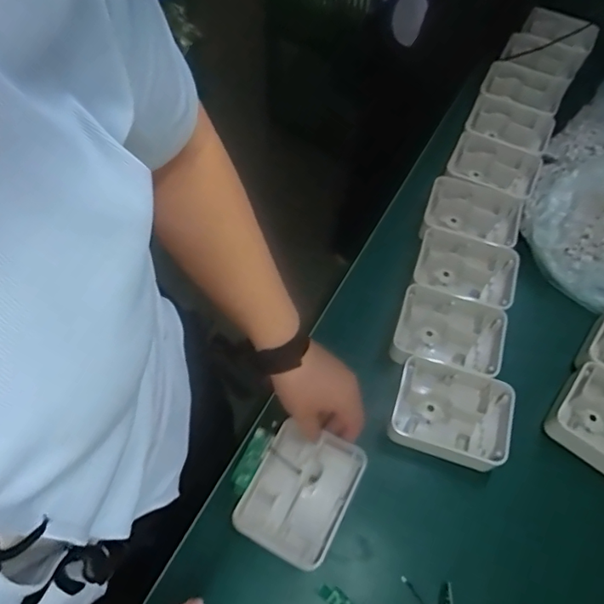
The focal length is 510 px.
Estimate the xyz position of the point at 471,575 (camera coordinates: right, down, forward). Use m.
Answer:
(0.225, 0.362, 0.672)

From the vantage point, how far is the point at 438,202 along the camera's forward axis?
737 mm

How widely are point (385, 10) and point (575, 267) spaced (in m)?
0.819

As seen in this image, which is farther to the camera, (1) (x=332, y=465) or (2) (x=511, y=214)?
(2) (x=511, y=214)

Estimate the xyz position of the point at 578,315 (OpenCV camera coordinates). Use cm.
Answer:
(36.0, 1.7, 66.1)

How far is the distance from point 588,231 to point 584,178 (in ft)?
0.239

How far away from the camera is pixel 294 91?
61.14 inches

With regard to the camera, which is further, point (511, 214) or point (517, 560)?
point (511, 214)

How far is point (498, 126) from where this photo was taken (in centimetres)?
79.1

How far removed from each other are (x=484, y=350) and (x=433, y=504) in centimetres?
23.5

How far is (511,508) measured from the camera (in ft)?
2.142

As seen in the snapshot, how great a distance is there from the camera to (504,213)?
28.40 inches

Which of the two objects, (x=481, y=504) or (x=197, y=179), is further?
(x=481, y=504)

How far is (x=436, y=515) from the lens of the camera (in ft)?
2.286

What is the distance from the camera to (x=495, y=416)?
58.8 centimetres

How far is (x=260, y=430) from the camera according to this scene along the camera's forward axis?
550 mm

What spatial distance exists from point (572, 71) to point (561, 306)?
433mm

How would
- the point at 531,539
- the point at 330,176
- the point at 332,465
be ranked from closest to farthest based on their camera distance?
the point at 332,465 < the point at 531,539 < the point at 330,176

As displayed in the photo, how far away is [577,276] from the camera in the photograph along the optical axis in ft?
2.144

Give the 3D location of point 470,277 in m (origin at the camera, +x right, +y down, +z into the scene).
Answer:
(0.224, -0.032, 0.676)

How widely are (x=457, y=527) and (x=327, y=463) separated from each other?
0.264m

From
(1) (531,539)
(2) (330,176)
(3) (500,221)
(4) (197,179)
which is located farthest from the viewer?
(2) (330,176)
